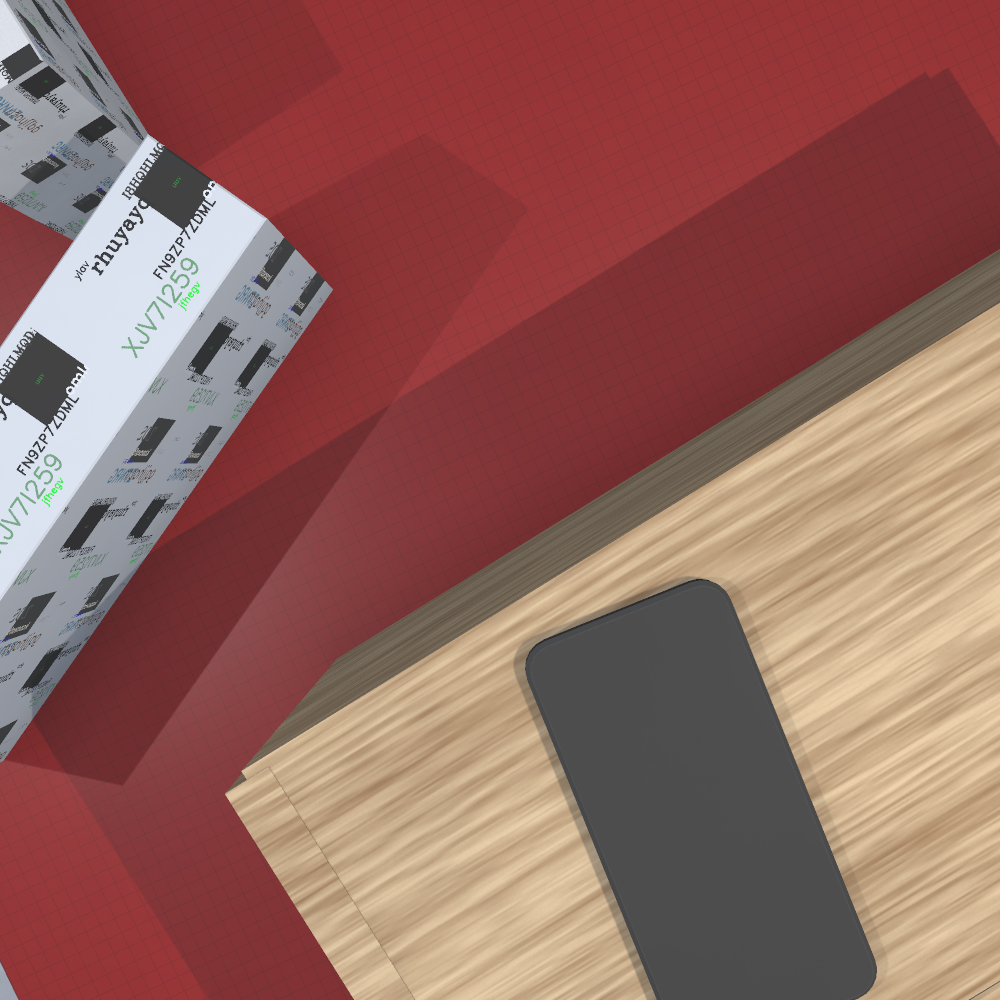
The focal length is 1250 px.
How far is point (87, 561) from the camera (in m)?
0.551
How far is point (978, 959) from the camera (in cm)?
41.5
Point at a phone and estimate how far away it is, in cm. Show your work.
Location: (698, 804)
Opposite edges: (600, 859), (802, 778)
Size in pixels = √((802 − 600)² + (859 − 778)²) = 218 px
Physical size ≈ 7.1 cm
Distance from the camera = focal length × physical size ÷ size in pixels = 1250 × 7.1 ÷ 218 = 40.7 cm
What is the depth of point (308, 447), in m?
0.655
